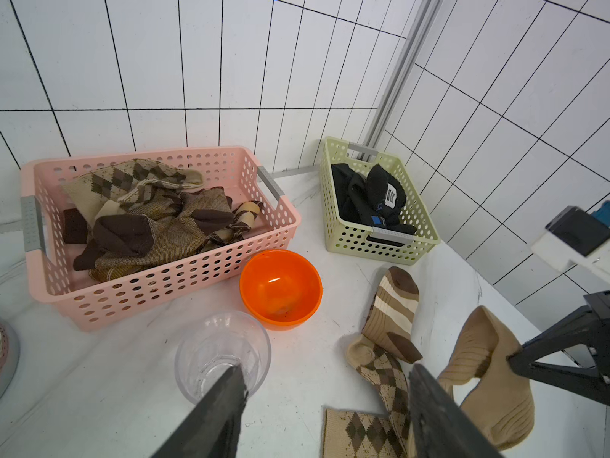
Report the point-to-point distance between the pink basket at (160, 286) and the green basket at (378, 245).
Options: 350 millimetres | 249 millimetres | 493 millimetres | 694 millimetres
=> 350 millimetres
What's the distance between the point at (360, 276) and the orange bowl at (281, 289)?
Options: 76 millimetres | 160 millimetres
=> 160 millimetres
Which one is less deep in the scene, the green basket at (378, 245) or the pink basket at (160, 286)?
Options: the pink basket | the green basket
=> the pink basket
